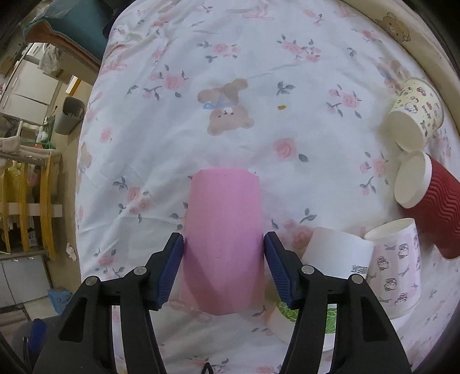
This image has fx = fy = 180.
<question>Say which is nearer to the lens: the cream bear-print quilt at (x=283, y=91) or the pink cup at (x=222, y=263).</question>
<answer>The pink cup.</answer>
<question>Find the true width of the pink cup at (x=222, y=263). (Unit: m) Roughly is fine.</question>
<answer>0.05 metres.</answer>
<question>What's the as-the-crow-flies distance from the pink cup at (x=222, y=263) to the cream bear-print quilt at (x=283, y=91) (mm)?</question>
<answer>161 millimetres.</answer>
